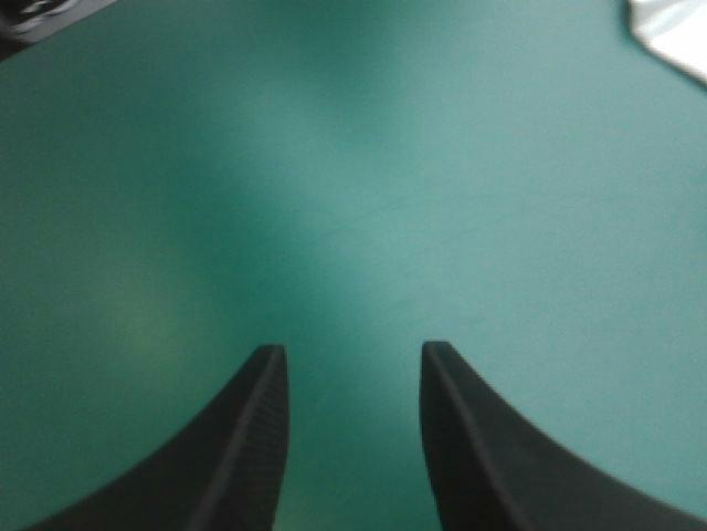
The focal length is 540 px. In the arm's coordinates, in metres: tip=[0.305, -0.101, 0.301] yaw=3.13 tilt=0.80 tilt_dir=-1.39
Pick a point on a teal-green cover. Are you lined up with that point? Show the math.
Teal-green cover: pixel (331, 198)
Spot straight below the gripper: (430, 444)
Gap right in the image ≈ -0.057 m
Gap up in the image ≈ 0.171 m
Image right, in the arm's axes = (cos(yaw), sin(yaw)) = (cos(3.13), sin(3.13)) = (-1.000, 0.012)
Image up, in the arm's axes = (-sin(yaw), cos(yaw)) = (-0.012, -1.000)
Move = gap right × image right + gap up × image up = -0.057 × (-1.000, 0.012) + 0.171 × (-0.012, -1.000) = (0.055, -0.172) m
New position = tip + move = (0.305, -0.101) + (0.055, -0.172) = (0.360, -0.273) m
Distance to move = √(0.055² + (-0.172)²) = 0.181 m
Lined up (within 0.02 m)? 0.181 ≥ 0.02, so no
